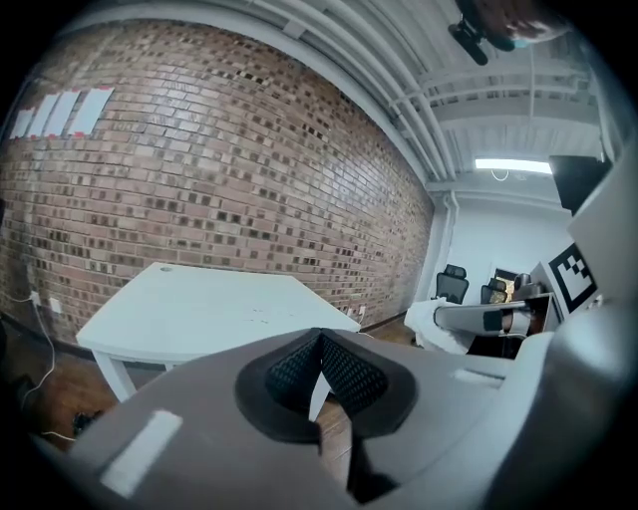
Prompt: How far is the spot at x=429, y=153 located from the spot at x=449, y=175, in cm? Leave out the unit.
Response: 75

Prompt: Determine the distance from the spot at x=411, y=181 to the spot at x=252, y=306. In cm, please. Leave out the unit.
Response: 241

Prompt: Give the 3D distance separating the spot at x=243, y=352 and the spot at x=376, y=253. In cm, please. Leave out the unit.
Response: 163

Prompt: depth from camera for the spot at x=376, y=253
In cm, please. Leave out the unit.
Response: 155

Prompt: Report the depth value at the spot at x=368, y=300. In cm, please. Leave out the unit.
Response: 164

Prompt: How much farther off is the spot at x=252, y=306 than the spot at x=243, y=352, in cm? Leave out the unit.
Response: 41

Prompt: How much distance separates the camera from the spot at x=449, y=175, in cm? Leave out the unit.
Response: 191

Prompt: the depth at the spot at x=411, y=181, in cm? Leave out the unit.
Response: 183

